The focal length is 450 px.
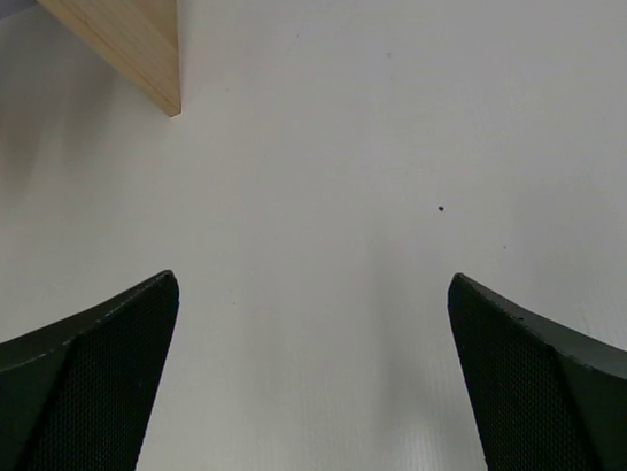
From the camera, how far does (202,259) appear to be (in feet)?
1.378

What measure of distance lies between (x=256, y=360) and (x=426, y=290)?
148 mm

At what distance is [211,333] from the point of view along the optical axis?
39.1 centimetres

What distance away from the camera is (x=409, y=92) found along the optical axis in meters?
0.398

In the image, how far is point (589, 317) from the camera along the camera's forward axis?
293 millimetres

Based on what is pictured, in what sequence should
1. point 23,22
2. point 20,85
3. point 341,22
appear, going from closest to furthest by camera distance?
point 341,22, point 20,85, point 23,22

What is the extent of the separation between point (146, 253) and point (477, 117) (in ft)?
1.086

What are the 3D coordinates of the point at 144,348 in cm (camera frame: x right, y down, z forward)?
(-4.6, 3.1, 12.3)

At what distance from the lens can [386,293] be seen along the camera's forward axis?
0.347m

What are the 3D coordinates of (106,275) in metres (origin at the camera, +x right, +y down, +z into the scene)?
(-0.210, 0.040, 0.456)

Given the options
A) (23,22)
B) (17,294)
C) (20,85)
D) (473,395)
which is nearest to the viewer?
(473,395)

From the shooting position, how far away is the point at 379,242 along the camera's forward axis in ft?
1.190

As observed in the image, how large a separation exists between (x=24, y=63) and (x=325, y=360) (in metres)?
0.626

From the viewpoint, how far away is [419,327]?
0.330m

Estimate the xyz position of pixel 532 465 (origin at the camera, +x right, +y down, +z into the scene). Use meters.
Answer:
(0.045, 0.047, 0.092)

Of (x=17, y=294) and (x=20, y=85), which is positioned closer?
(x=17, y=294)

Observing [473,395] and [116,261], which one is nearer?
[473,395]

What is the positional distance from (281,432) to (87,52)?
1.801ft

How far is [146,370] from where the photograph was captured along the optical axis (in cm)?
12.4

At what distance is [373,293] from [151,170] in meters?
0.282

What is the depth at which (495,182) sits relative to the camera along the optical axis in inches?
13.57

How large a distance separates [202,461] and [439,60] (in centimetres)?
39.4

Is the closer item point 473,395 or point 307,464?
point 473,395
